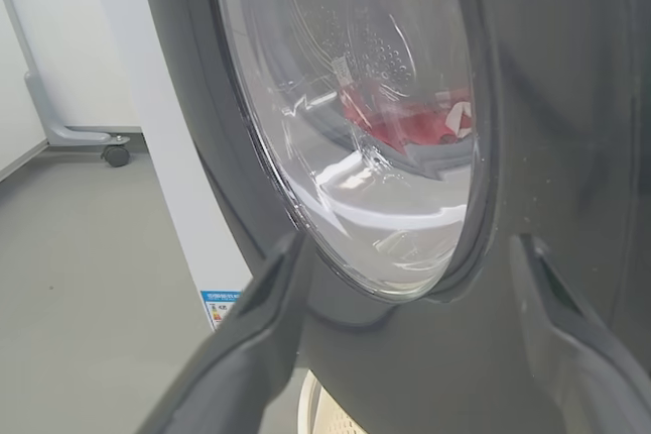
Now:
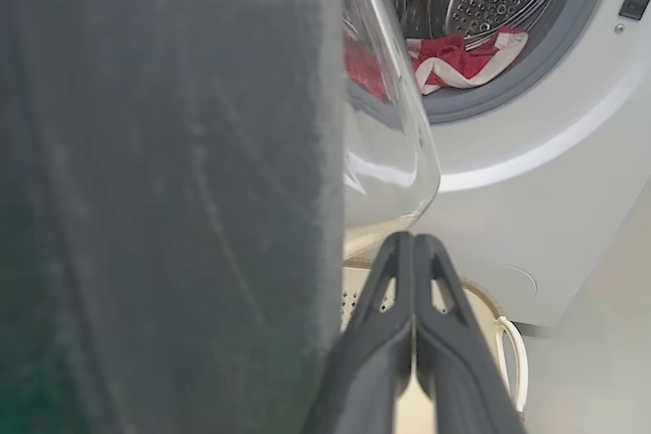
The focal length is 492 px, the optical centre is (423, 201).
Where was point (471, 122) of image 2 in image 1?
hidden
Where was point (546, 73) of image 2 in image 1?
hidden
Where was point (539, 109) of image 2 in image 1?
hidden
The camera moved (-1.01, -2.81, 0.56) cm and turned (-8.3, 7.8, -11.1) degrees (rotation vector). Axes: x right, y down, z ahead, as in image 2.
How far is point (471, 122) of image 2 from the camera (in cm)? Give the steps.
Same point in image 1: hidden, so can't triangulate
Estimated depth ≈ 49.1 cm
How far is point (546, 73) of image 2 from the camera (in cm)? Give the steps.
Same point in image 1: hidden, so can't triangulate
Estimated depth ≈ 45.7 cm
